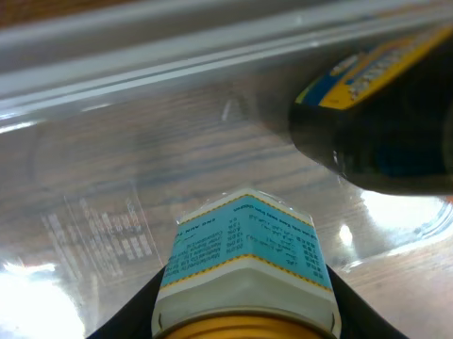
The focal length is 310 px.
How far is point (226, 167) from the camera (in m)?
0.142
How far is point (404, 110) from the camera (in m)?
0.065
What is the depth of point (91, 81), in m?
0.123
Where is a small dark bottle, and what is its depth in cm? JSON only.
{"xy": [400, 118], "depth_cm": 6.6}
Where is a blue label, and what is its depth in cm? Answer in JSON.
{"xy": [244, 230], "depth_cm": 7.2}
